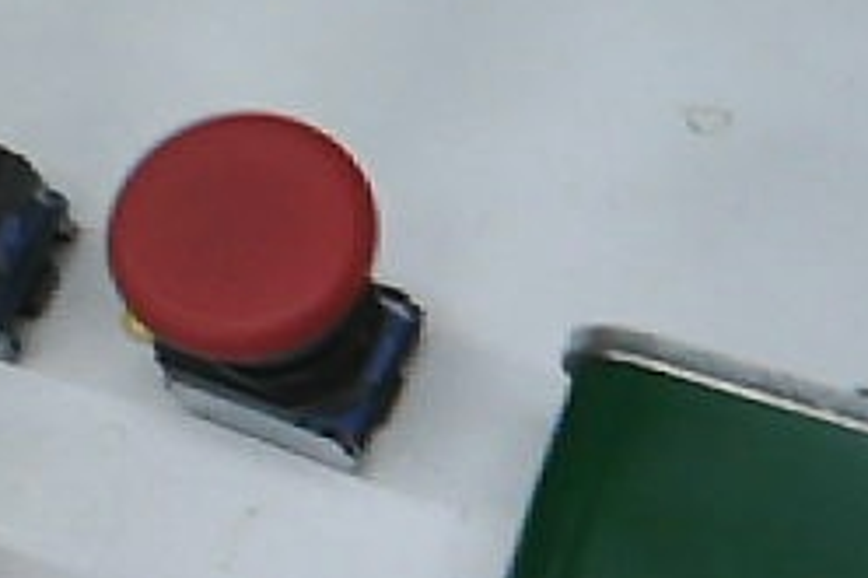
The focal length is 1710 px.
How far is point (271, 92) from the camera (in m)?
0.33
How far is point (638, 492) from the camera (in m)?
0.24
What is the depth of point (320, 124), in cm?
33.2
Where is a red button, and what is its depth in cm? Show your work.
Position in the image: (243, 243)
Edges: (110, 238), (376, 238)
Size in pixels = 376 - 110 = 266 px
Physical size: about 3.8 cm
Depth = focal length * physical size / size in pixels = 1710 * 3.8 / 266 = 24.4 cm
